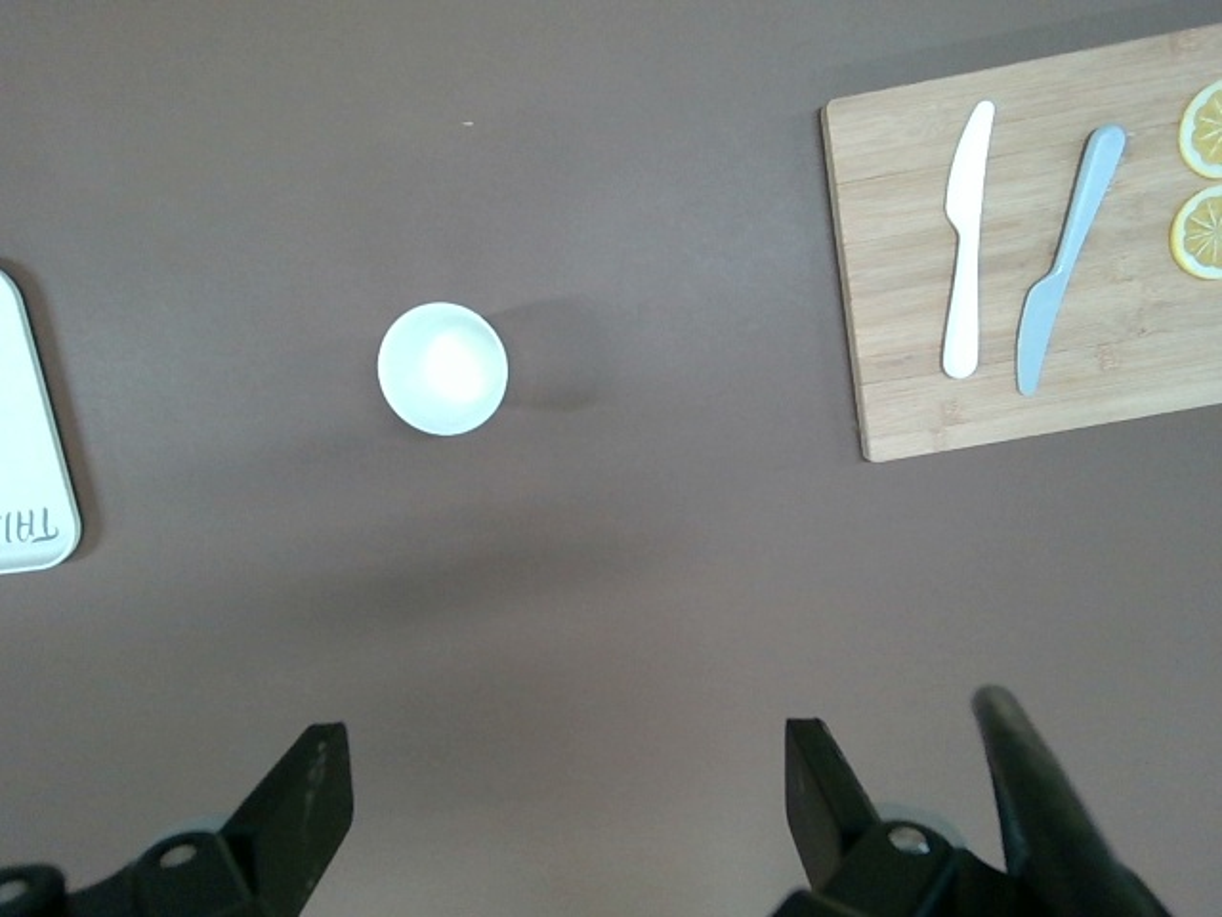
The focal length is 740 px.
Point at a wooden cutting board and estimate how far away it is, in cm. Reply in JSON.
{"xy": [1032, 251], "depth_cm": 47.9}
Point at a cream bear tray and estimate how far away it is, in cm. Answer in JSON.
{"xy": [29, 480], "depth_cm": 52.7}
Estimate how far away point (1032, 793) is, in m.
0.111
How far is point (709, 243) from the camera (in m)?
0.496
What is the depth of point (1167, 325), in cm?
48.7
